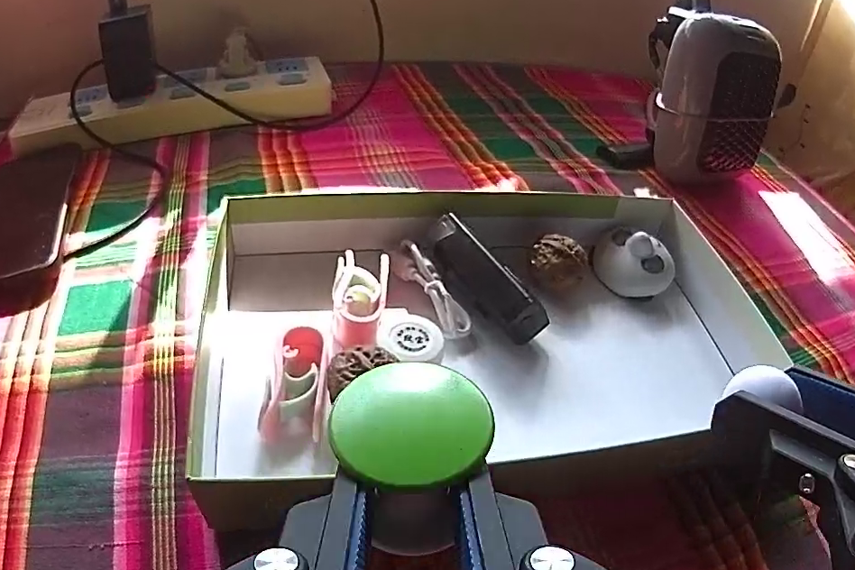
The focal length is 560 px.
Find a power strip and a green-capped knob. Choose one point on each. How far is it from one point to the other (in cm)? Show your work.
Power strip: pixel (285, 88), depth ~ 38.0 cm
Green-capped knob: pixel (410, 426), depth ~ 10.8 cm
Offset in the image plane ~ 20.8 cm
Depth offset = 38.0 - 10.8 = 27.2 cm
Distance = sqrt(offset in the image plane**2 + depth offset**2) = sqrt(20.8**2 + 27.2**2) = 34.2 cm
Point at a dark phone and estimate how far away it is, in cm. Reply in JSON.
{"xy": [4, 267], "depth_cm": 23.5}
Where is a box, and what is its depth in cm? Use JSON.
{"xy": [611, 398], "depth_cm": 22.6}
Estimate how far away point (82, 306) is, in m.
0.24
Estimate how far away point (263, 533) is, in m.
0.17
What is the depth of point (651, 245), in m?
0.27
